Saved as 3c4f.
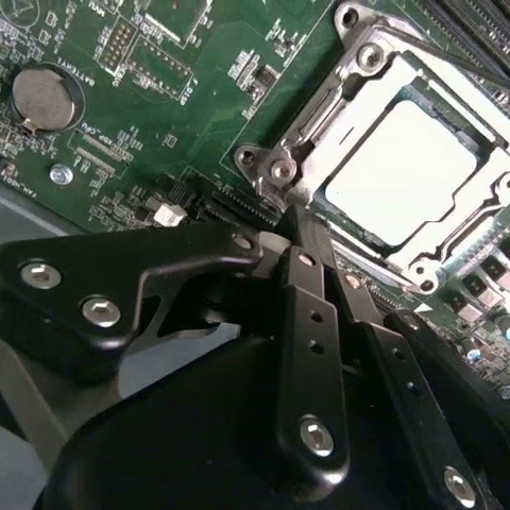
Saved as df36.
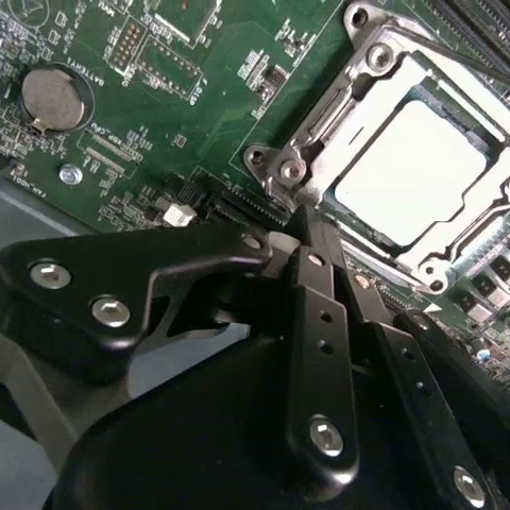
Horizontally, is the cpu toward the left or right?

right

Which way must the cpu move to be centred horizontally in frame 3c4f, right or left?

left

